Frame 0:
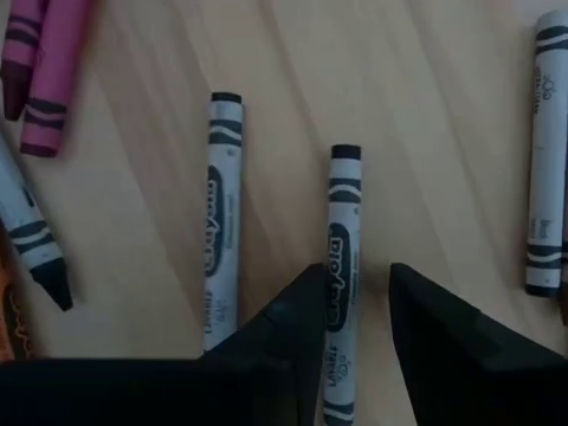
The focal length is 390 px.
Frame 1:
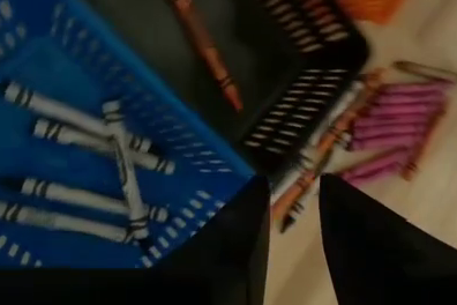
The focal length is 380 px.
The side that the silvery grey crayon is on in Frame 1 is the left.
